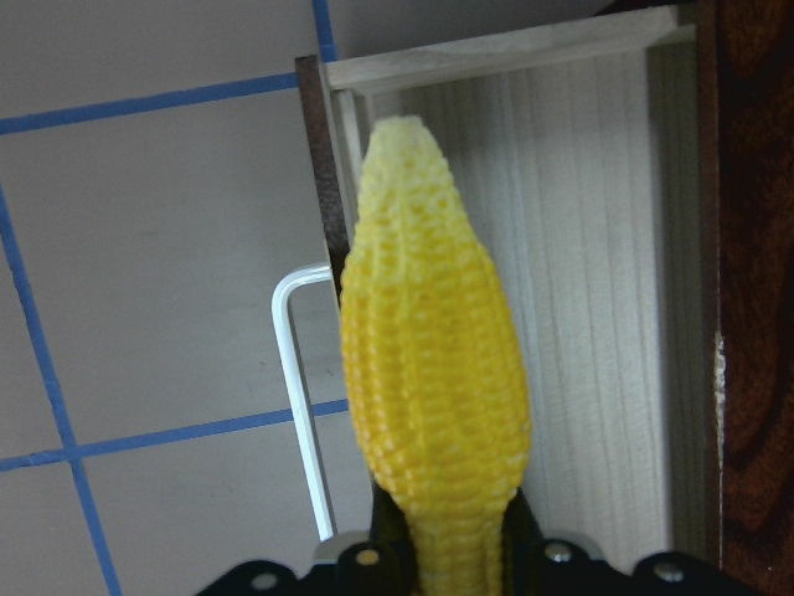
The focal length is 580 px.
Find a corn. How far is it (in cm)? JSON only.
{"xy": [434, 369], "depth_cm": 12.8}
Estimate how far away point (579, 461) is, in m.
0.335
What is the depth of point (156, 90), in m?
0.390
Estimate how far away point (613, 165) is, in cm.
29.6
